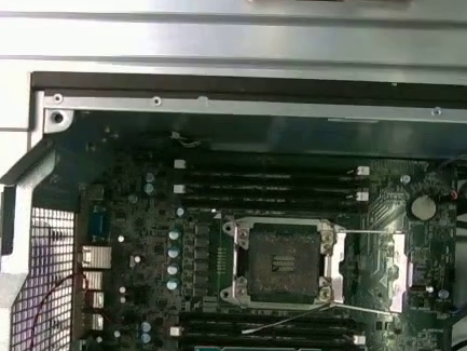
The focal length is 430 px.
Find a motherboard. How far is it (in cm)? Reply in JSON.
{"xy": [277, 251], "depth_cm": 35.5}
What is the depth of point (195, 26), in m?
0.382
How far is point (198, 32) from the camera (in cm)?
38.2
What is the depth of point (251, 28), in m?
0.381
